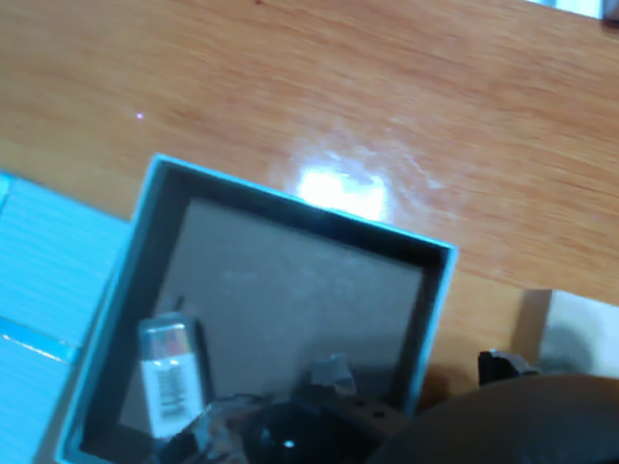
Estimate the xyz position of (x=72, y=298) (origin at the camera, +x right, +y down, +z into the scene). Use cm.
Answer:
(-12.4, 3.5, 30.7)

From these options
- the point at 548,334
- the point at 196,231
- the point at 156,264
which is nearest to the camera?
the point at 548,334

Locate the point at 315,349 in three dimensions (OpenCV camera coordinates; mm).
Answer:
(3, 67, 328)

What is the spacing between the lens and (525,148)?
337mm

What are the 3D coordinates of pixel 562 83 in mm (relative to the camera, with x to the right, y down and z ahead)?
(147, -86, 340)

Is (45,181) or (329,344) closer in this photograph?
(329,344)

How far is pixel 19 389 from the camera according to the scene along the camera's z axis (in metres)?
0.30

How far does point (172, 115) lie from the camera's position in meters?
0.35

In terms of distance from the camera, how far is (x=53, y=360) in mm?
304

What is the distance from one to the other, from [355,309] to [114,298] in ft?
0.43

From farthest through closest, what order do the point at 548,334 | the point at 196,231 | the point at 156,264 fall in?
the point at 196,231 > the point at 156,264 > the point at 548,334

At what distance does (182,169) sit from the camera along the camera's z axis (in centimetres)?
27.7

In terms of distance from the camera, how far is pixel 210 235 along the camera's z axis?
13.30 inches

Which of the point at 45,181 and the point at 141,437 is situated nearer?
the point at 141,437

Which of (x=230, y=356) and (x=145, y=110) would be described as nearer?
(x=230, y=356)

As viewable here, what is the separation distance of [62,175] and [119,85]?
6.4 cm

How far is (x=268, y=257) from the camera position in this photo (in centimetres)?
33.5

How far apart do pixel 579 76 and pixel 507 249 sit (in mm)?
110

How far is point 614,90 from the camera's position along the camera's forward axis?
1.109 feet

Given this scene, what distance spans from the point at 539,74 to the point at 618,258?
11.5cm

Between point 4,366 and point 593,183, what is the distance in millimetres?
335

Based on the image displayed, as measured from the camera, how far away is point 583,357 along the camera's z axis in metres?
0.28

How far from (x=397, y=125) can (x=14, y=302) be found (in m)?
0.23
